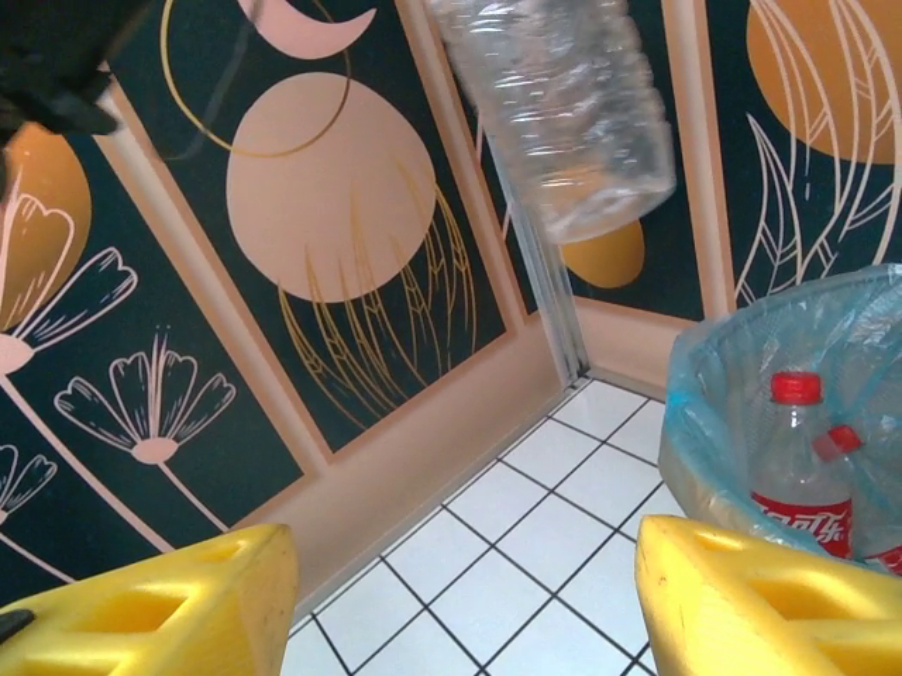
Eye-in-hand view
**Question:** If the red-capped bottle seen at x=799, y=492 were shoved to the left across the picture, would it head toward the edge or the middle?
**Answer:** the middle

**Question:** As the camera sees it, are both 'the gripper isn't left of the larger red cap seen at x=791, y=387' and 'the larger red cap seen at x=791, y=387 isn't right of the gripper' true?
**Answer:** no

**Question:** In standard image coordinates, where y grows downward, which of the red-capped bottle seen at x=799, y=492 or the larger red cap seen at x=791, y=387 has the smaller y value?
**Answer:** the larger red cap

